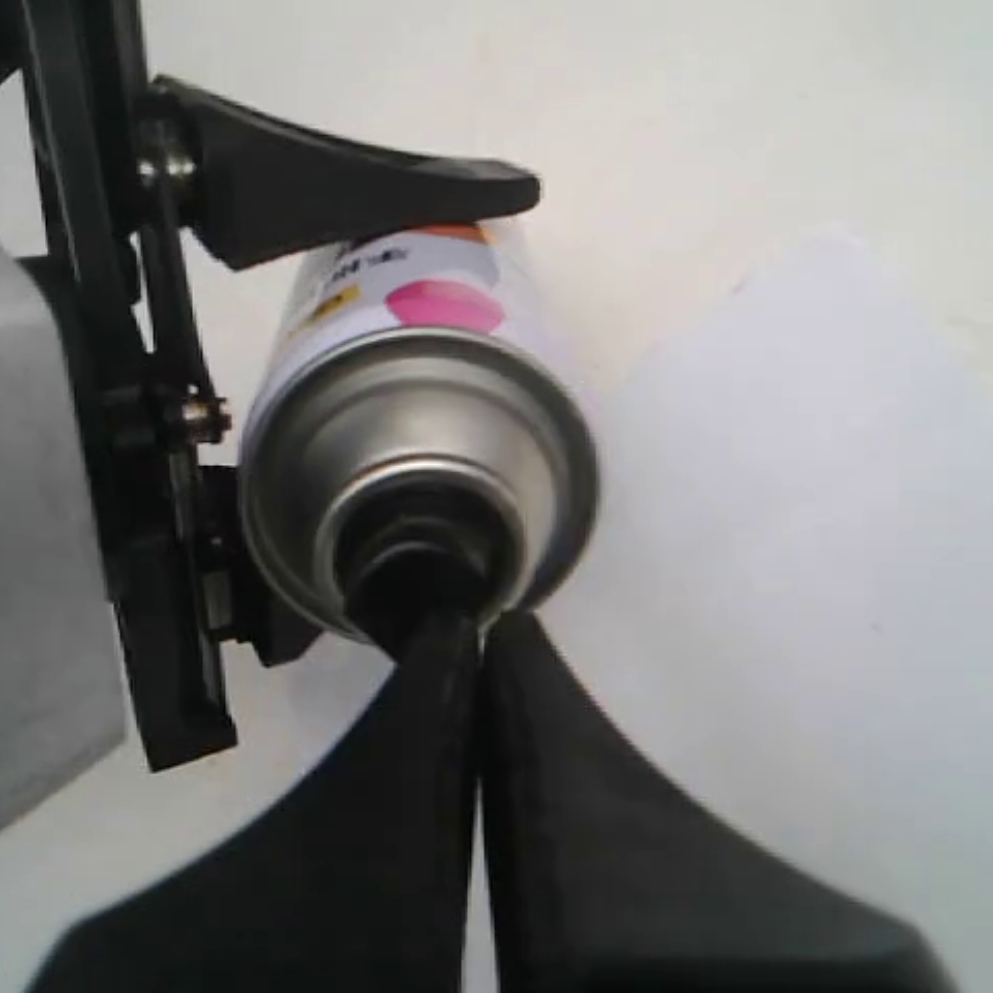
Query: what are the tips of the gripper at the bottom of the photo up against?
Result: they look to be at the black part on the end of the metal can.
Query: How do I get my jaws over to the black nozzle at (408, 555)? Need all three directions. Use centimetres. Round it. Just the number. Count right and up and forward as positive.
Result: (-1, 1, 2)
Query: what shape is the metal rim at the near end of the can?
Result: round, like a ring
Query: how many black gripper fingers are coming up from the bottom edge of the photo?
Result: two fingers
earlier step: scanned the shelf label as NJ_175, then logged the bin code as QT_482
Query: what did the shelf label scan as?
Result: NJ_175
